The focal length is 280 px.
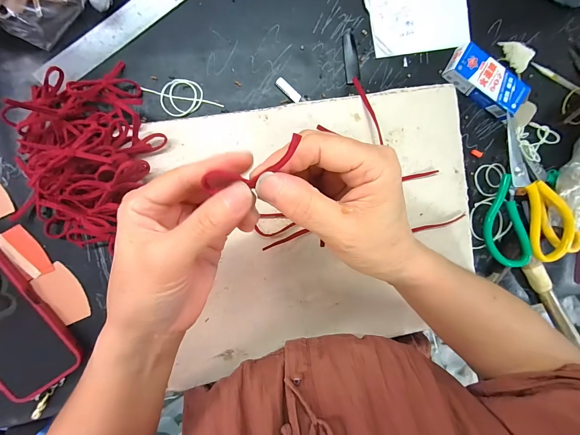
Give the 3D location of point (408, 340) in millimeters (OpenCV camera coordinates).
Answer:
(158, 163, 375)

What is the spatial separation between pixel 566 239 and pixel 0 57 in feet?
2.279

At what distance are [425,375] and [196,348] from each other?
0.235 m

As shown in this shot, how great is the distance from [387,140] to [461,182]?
111mm

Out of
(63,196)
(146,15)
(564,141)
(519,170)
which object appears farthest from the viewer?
(564,141)

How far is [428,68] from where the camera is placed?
364 millimetres

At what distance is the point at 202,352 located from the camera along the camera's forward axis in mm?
323

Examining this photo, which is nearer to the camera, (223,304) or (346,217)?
(346,217)

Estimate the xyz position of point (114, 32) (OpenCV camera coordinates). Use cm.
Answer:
(-18.8, -19.8, 30.3)

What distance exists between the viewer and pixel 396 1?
1.143 ft

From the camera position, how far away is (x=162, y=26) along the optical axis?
0.315 m

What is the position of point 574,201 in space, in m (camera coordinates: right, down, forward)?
(0.367, -0.020, 0.364)

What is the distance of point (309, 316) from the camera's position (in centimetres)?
33.7

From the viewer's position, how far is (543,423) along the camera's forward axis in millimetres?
188

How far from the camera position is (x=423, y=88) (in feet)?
1.106

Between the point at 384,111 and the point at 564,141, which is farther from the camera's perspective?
the point at 564,141

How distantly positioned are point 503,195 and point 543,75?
183mm

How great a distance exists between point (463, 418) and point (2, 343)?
0.933m

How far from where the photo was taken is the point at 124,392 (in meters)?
0.185

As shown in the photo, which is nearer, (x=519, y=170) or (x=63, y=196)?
(x=63, y=196)

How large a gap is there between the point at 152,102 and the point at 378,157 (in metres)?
0.282

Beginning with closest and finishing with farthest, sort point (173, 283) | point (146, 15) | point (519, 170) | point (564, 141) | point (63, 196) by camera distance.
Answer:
1. point (173, 283)
2. point (63, 196)
3. point (146, 15)
4. point (519, 170)
5. point (564, 141)

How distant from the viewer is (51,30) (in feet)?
0.966
